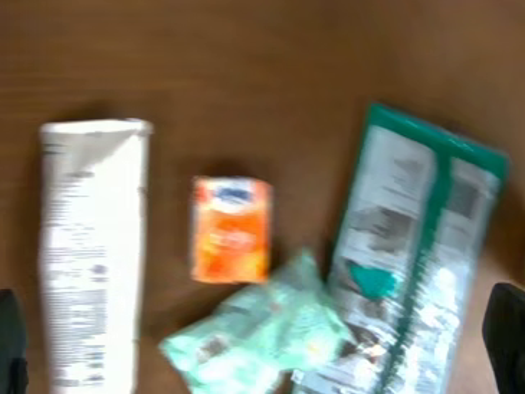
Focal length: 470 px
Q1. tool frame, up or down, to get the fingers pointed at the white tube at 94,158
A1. down

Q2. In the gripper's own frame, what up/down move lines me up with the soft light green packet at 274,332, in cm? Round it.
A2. 19 cm down

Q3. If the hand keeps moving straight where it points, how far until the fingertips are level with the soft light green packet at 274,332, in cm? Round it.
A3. about 17 cm

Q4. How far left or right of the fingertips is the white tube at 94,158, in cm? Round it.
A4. 11 cm to the left

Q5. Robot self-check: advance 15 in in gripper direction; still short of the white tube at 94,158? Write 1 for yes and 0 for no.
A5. 0

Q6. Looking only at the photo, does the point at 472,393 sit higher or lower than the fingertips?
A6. lower

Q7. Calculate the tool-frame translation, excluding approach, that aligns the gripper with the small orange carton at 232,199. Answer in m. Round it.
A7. 0.02 m to the left / 0.11 m down

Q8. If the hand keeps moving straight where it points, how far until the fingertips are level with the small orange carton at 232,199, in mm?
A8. about 220 mm

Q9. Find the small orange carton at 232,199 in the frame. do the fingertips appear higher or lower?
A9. lower

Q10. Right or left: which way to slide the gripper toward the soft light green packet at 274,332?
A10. right

